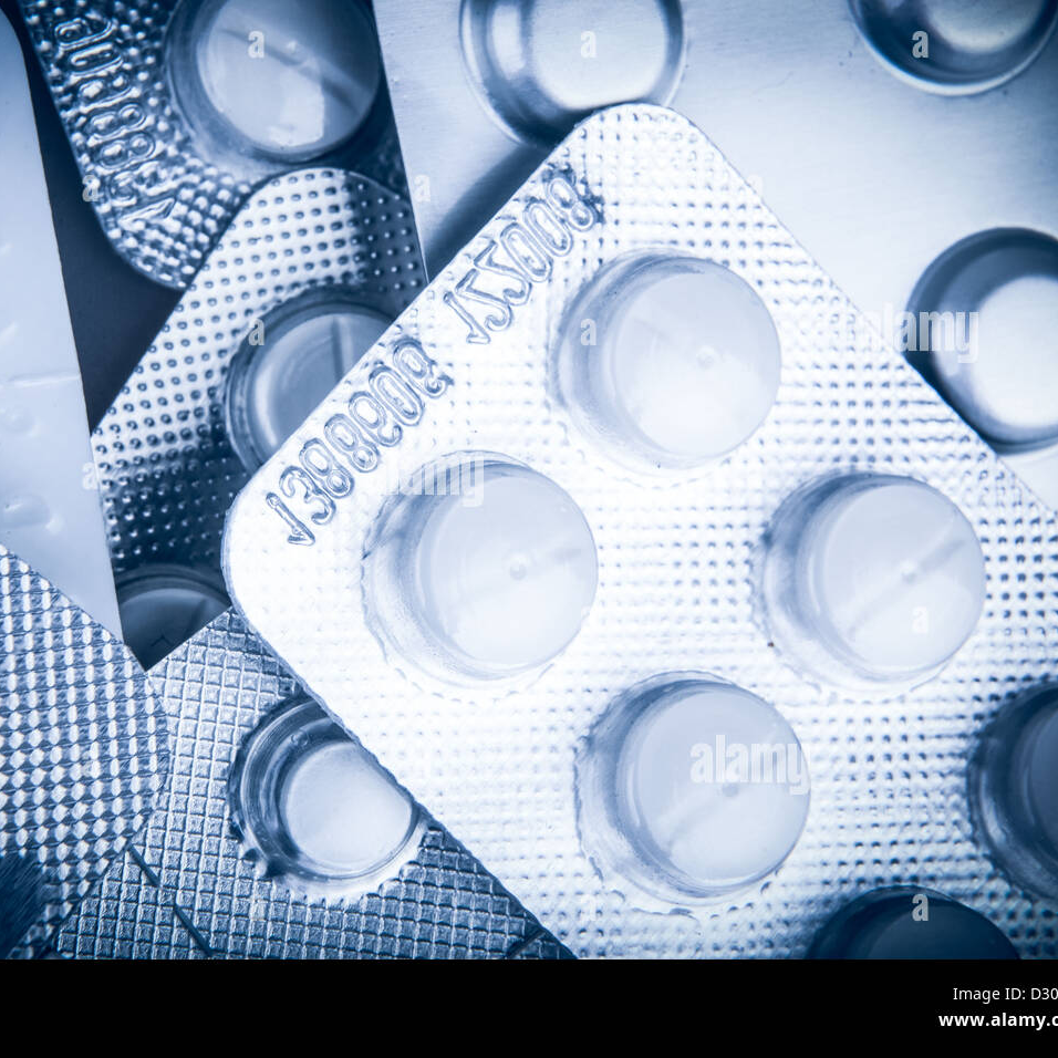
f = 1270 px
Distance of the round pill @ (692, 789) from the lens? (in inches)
2.1 in.
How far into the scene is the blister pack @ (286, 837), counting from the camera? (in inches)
2.3 in.
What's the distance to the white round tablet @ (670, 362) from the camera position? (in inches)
2.1 in.
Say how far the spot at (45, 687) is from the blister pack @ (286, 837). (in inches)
0.5 in.
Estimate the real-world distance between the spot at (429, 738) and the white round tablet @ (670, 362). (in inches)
0.8 in.
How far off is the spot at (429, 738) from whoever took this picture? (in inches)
2.2 in.
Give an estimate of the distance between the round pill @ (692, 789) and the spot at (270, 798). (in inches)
0.8 in.
